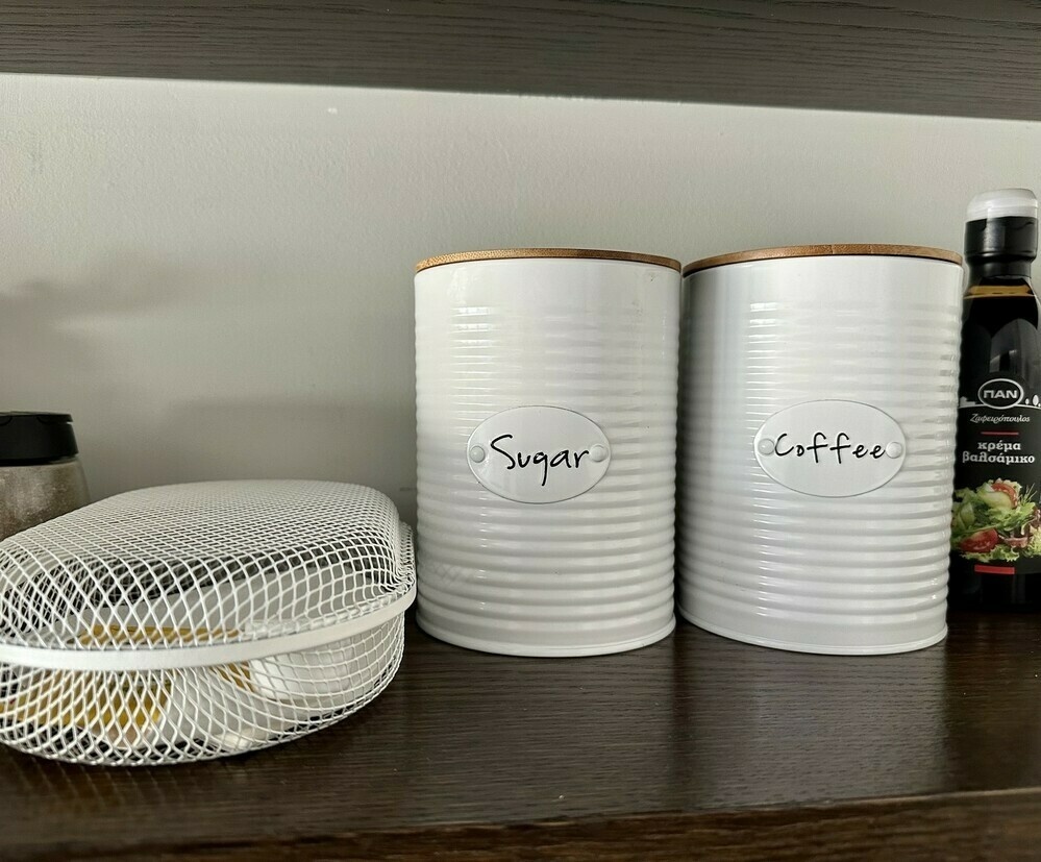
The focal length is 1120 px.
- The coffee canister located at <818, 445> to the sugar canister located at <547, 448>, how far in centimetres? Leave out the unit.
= 11.1
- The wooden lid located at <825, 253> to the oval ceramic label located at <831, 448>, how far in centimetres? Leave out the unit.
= 7.9
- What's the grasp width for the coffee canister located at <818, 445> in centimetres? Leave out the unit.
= 11.1
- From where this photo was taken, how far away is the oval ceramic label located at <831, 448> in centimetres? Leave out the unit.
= 45.5
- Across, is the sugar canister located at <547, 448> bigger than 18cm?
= no
